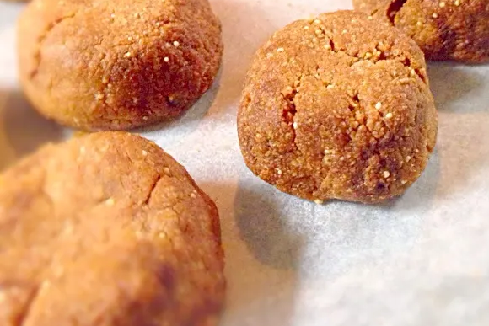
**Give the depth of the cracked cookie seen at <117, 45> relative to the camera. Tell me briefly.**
The cracked cookie seen at <117, 45> sits 9.1 inches from the camera.

